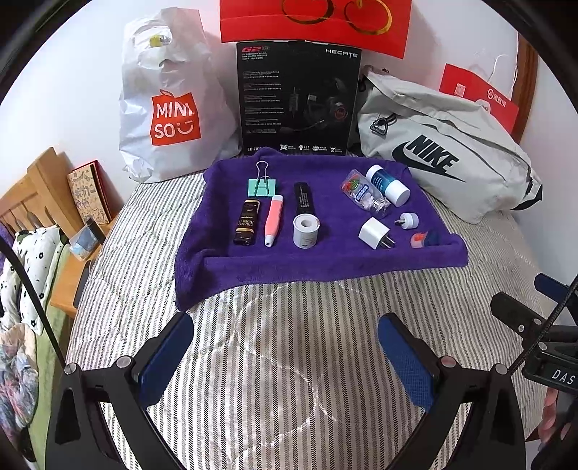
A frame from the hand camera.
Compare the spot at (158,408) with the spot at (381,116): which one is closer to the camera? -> the spot at (158,408)
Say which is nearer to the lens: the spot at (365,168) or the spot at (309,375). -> the spot at (309,375)
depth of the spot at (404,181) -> 0.333 m
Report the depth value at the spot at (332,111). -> 0.340 m
